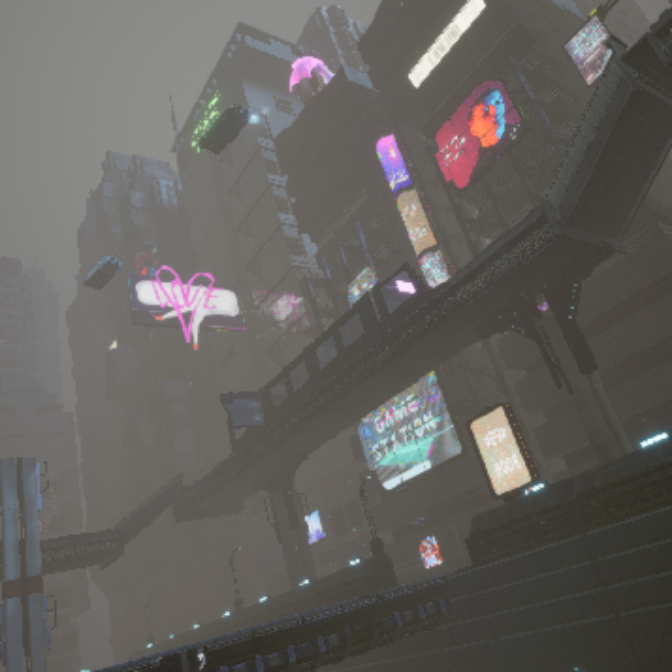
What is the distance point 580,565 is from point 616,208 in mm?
15042

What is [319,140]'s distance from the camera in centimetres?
5652

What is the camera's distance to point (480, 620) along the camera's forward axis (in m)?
26.0

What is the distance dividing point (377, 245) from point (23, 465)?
3132cm

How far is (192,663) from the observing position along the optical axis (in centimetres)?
2015

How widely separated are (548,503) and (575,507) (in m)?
1.24

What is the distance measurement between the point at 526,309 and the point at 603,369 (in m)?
8.49

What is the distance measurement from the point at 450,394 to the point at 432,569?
41.0 feet

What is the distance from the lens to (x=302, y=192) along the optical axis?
5836 cm

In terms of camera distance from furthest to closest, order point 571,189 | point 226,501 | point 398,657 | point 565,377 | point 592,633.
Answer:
point 226,501 → point 398,657 → point 565,377 → point 571,189 → point 592,633

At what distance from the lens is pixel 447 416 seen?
4186cm

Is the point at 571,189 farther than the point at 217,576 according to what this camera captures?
No

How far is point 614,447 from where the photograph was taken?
25258mm

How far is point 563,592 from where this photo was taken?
906 inches

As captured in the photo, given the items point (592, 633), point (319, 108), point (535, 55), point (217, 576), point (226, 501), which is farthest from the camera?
point (217, 576)

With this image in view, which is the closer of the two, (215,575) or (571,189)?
(571,189)

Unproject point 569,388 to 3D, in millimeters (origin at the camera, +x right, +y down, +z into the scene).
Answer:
(10219, 2283, 26175)

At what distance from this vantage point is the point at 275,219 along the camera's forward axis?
7073 centimetres

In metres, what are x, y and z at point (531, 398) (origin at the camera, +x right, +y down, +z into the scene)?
(12.06, 3.79, 36.84)

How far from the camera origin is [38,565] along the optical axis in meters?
39.7

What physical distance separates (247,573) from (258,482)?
33.3 meters

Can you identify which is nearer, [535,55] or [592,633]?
[592,633]

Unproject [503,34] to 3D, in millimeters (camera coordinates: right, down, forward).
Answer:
(11692, -20984, 41622)
